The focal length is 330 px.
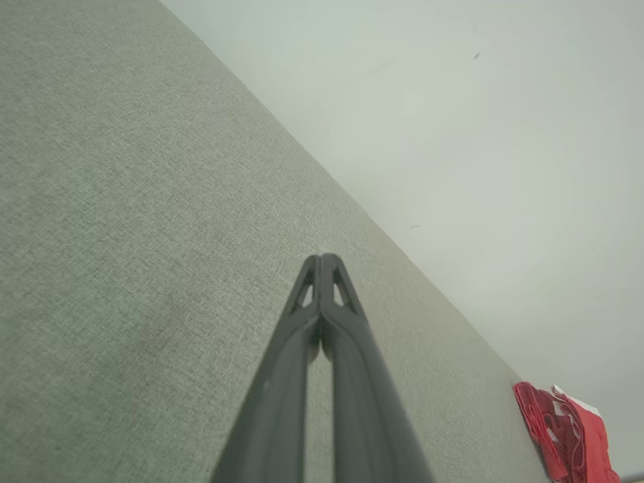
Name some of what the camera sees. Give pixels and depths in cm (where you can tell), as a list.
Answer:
- pale wall [523,168]: 58.1 cm
- garment [563,430]

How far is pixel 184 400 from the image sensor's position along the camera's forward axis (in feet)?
0.531

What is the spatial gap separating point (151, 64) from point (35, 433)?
32.5 centimetres

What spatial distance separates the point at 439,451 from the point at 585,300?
60.6cm

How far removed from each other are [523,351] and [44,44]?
96.9 cm

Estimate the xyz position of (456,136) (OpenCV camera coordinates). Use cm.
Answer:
(23.0, -17.9, 56.8)

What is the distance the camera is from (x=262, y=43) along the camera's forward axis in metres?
0.528

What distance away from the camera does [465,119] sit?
21.86 inches

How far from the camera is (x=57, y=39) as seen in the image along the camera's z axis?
0.237m

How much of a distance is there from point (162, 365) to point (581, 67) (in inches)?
26.52

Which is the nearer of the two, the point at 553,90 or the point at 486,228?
the point at 553,90

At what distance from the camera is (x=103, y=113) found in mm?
230

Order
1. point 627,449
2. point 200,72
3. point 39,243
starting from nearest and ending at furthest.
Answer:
point 39,243 < point 200,72 < point 627,449

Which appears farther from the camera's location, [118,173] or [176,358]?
[118,173]

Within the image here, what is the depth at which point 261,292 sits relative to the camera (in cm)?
24.5

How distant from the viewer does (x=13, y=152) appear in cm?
16.5

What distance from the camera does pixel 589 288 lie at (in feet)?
2.224

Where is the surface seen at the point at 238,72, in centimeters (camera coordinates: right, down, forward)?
(-13.8, -28.0, 55.1)
